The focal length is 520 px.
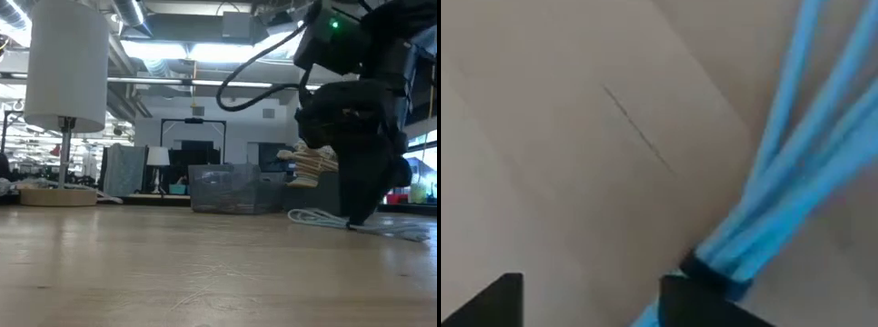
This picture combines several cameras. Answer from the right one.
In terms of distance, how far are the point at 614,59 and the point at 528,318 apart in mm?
65

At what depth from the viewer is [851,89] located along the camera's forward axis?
0.350ft

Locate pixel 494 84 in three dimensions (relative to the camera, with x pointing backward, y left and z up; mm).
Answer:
(-117, 38, 19)

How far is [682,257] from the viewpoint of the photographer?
0.114m

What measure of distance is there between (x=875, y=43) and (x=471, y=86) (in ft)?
0.273

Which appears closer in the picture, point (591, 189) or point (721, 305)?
point (721, 305)

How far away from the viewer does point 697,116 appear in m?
0.111

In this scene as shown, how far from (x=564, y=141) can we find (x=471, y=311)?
4.9 centimetres

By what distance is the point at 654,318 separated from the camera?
115mm

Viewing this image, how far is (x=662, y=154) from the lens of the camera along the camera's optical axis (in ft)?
0.370

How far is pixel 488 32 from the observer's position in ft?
0.380

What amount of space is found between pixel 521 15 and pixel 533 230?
5.0cm

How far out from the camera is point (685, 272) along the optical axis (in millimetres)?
113

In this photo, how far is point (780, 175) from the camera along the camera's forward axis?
0.352 ft

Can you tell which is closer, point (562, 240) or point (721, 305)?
point (721, 305)

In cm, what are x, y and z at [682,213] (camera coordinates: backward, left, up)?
(-11.4, -0.4, -1.1)

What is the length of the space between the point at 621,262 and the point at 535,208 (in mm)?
24

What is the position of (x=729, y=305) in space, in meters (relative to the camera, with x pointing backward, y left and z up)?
(-0.091, -0.012, -0.025)

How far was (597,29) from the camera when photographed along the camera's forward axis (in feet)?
0.369

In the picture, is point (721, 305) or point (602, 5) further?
point (602, 5)

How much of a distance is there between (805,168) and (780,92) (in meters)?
0.016
